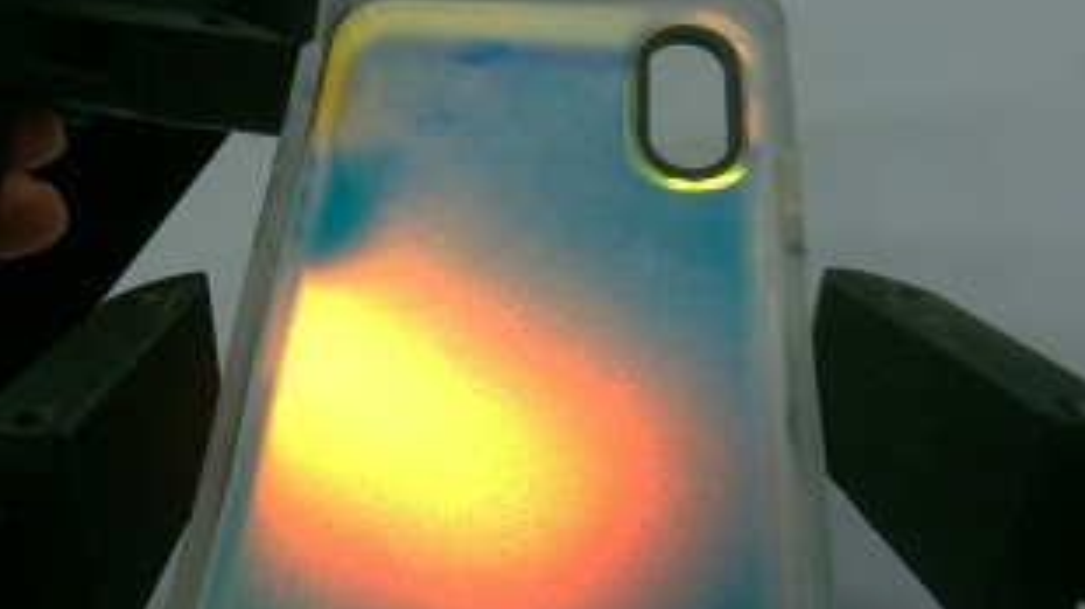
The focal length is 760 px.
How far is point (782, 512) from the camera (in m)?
0.077
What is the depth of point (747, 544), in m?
0.075
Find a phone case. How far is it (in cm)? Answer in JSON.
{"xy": [502, 561], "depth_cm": 7.8}
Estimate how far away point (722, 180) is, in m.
0.094
